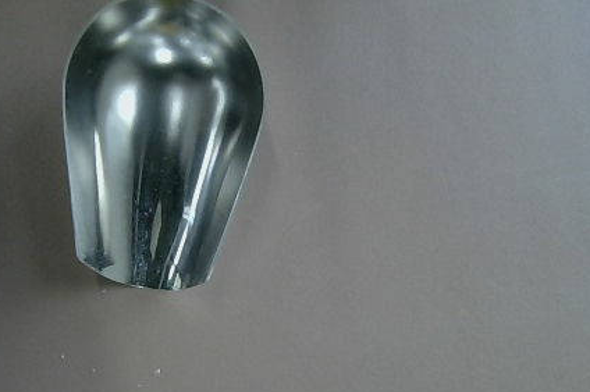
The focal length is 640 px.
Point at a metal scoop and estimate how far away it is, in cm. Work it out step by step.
Location: (163, 143)
Edge pixels: (64, 123), (260, 123)
Apparent span = 260 - 64 = 196 px
Actual span ≈ 9.5 cm
Distance from the camera = focal length × actual span / apparent span = 640 × 9.5 / 196 = 31.0 cm
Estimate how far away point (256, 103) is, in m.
0.31
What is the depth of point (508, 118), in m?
0.35
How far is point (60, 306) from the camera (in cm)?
35.4
